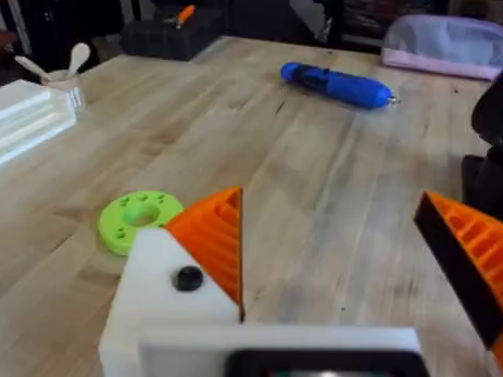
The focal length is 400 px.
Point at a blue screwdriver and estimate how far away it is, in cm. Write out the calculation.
Location: (337, 84)
Endpoints: (279, 72), (396, 101)
Span in pixels = √((396 − 279)² + (101 − 72)²) = 121 px
True span ≈ 21.3 cm
Distance = focal length × true span ÷ span in pixels = 400 × 21.3 ÷ 121 = 70.4 cm
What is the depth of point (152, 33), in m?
0.823
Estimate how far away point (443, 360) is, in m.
0.306
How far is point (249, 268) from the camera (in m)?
0.381
